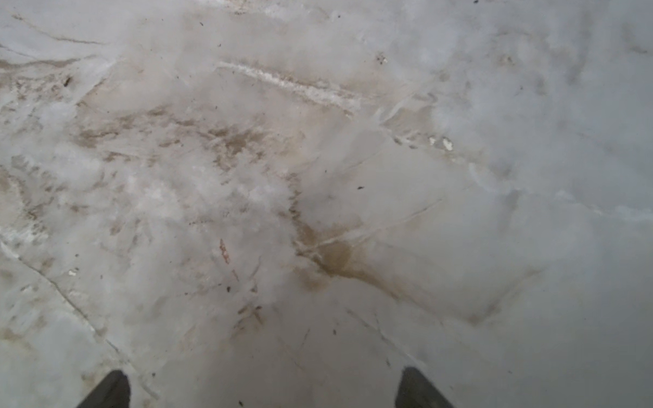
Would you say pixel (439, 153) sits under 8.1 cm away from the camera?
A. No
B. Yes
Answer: A.
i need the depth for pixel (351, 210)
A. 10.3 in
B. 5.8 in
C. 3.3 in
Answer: B.
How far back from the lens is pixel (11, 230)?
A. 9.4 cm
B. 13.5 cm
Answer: B.
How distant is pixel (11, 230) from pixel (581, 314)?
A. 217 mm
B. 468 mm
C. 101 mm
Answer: A.
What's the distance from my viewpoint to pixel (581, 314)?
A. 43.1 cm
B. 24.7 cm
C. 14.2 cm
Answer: C.
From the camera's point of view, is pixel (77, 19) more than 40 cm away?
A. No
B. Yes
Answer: A.
